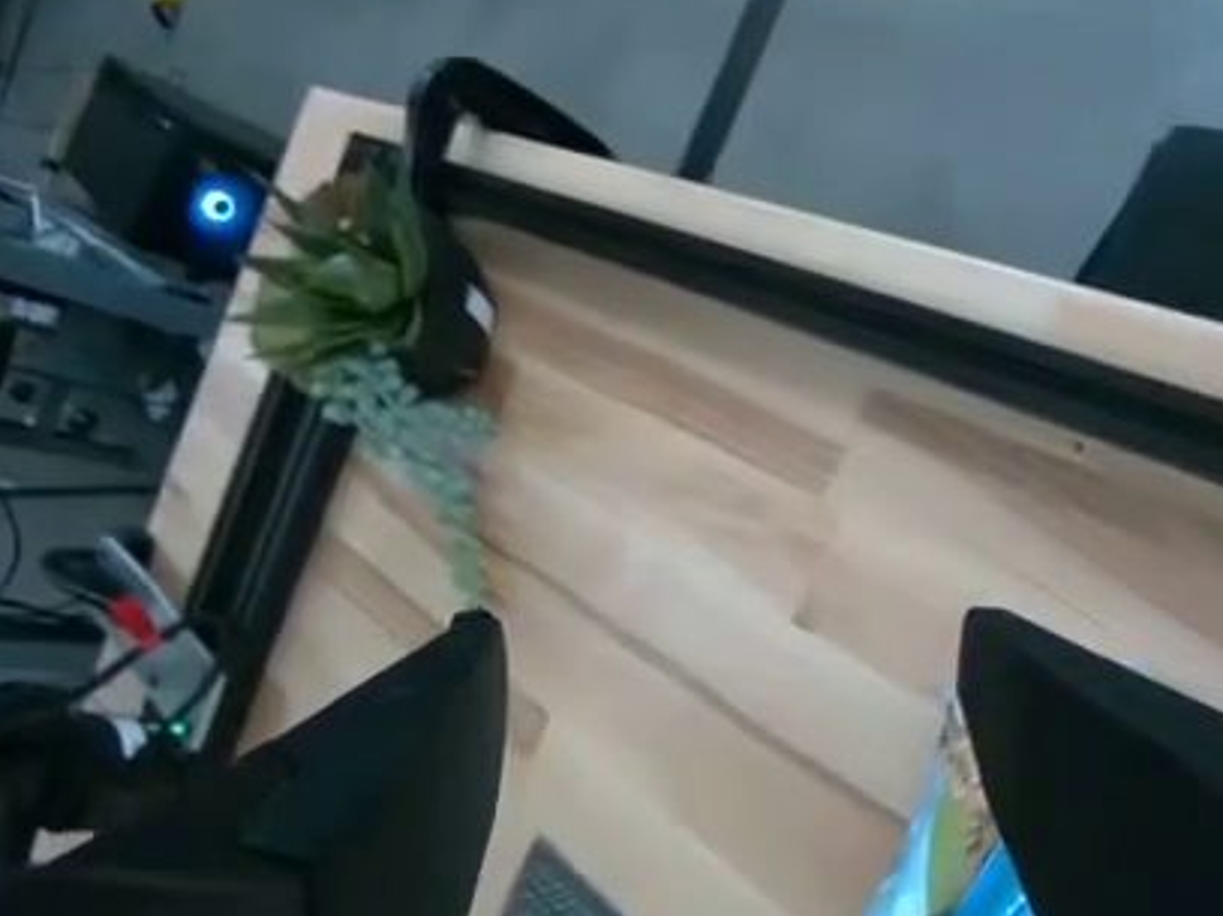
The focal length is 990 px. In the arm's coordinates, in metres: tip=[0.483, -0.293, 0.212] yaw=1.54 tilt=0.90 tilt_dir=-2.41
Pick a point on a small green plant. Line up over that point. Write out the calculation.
Small green plant: pixel (332, 322)
Spot straight below the gripper: (1214, 708)
Error right in the image ≈ -0.297 m
Error up in the image ≈ 0.165 m
Image right, in the arm's axes = (cos(yaw), sin(yaw)) = (cos(1.54), sin(1.54)) = (0.031, 1.000)
Image up, in the arm's axes = (-sin(yaw), cos(yaw)) = (-1.000, 0.031)
Move = error right × image right + error up × image up = -0.297 × (0.031, 1.000) + 0.165 × (-1.000, 0.031) = (-0.174, -0.292) m
New position = tip + move = (0.483, -0.293) + (-0.174, -0.292) = (0.309, -0.585) m
Length of the move = √((-0.174)² + (-0.292)²) = 0.340 m
Already lined up (within 0.02 m)? 0.340 ≥ 0.02, so no
